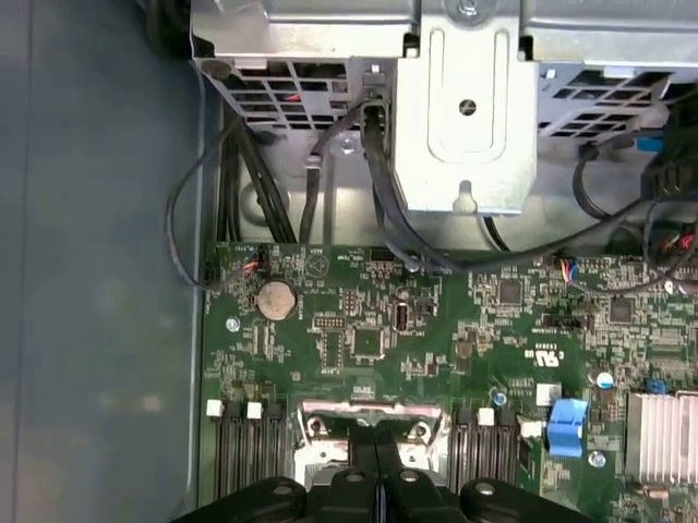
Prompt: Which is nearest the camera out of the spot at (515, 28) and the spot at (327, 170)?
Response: The spot at (515, 28)

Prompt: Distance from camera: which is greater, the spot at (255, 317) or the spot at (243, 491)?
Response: The spot at (255, 317)

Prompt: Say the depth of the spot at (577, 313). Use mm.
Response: 225 mm

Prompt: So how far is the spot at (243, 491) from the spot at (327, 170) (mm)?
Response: 181 mm

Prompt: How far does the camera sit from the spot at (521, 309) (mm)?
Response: 226 mm

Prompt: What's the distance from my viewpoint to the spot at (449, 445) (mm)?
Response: 225 mm

